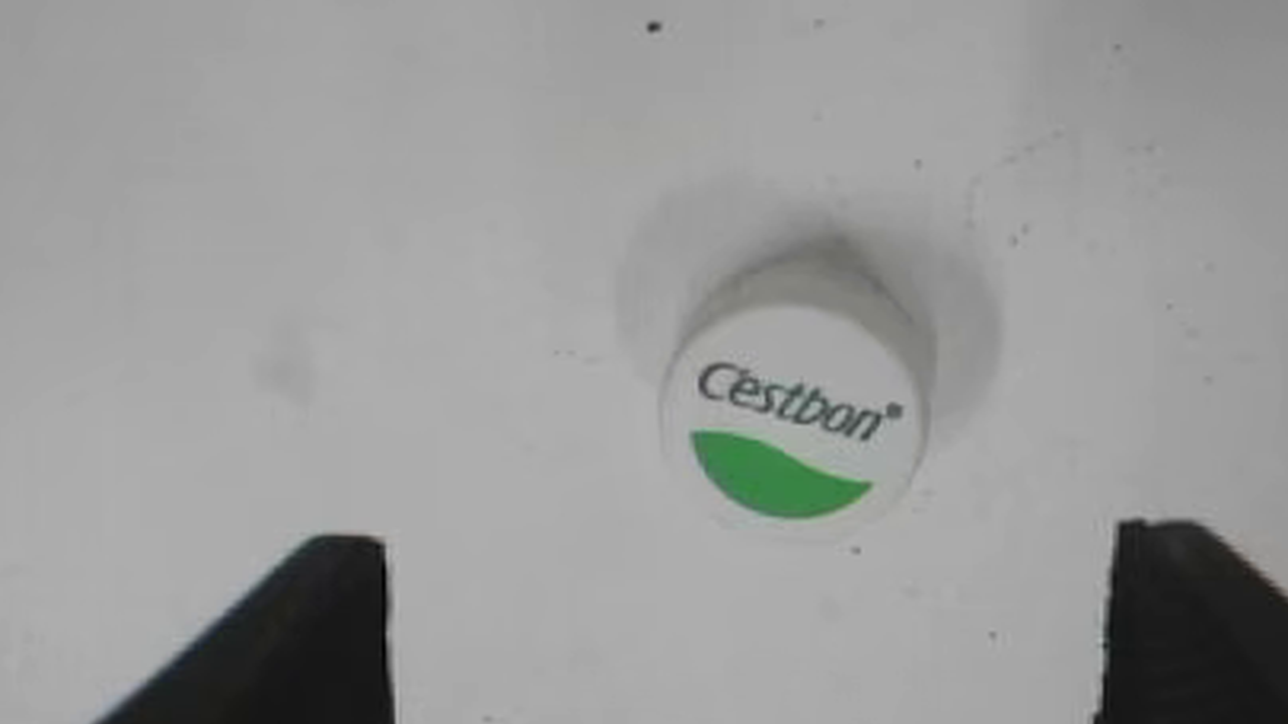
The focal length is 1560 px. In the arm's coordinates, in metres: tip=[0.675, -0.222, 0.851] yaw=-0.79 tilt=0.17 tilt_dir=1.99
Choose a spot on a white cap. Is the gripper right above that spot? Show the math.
White cap: at (798, 384)
Spot straight below the gripper: (830, 343)
Offset right in the image ≈ -0.004 m
Offset up in the image ≈ -0.006 m
Image right, in the arm's axes = (cos(yaw), sin(yaw)) = (cos(-0.79), sin(-0.79)) = (0.704, -0.710)
Image up, in the arm's axes = (-sin(yaw), cos(yaw)) = (0.710, 0.704)
Move = offset right × image right + offset up × image up = -0.004 × (0.704, -0.710) + (-0.006) × (0.710, 0.704) = (-0.007, -0.001) m
New position = tip + move = (0.675, -0.222) + (-0.007, -0.001) = (0.668, -0.223) m
Distance to move = √((-0.007)² + (-0.001)²) = 0.007 m
Lined up (within 0.02 m)? 0.007 < 0.02, so yes
